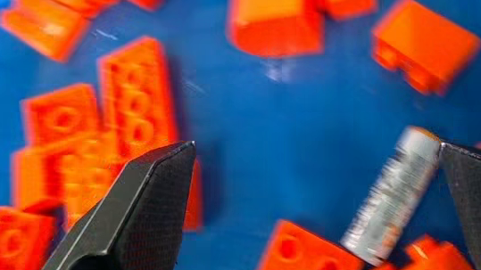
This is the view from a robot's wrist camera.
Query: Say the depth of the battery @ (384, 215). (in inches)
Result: approximately 4.4 in
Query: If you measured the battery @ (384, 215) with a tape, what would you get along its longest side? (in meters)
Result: approximately 0.046 m
